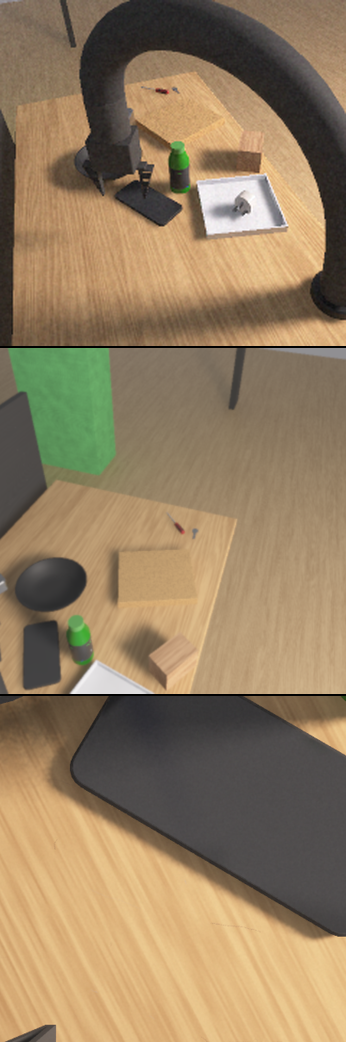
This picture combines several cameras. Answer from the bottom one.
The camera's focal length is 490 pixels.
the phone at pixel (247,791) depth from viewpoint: 22.1 cm.
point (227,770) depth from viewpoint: 22.1 cm.
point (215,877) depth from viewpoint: 23.0 cm.
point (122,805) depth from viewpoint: 22.4 cm.
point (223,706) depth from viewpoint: 22.1 cm.
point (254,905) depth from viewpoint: 22.9 cm.
